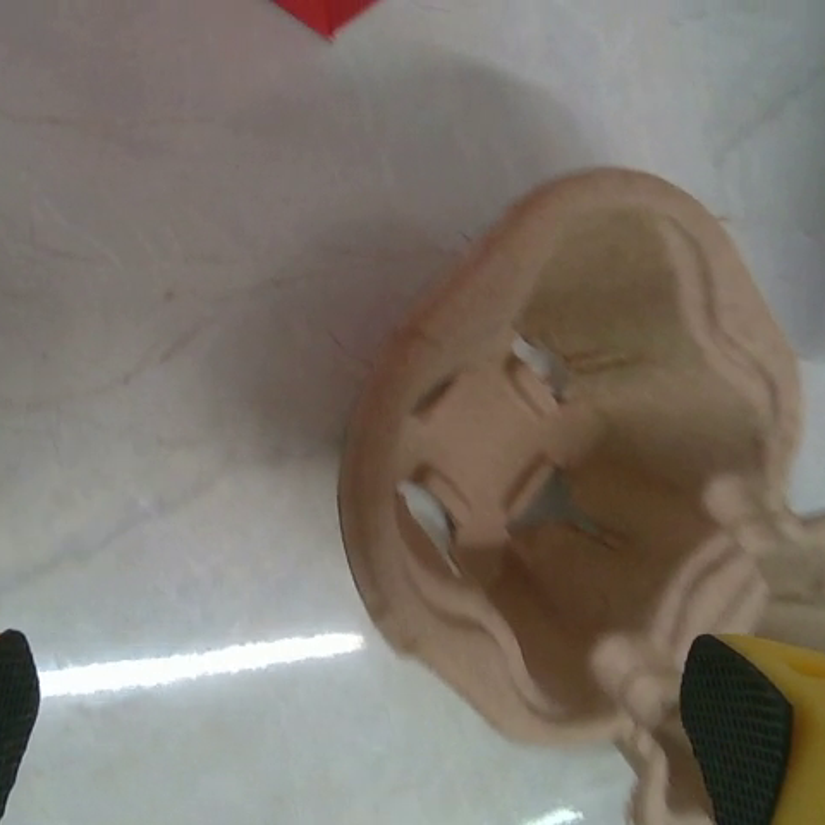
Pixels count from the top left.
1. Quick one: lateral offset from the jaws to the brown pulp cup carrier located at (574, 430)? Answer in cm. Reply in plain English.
I'd say 6 cm to the right.
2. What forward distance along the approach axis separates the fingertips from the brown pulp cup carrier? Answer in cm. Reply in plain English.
9 cm forward.
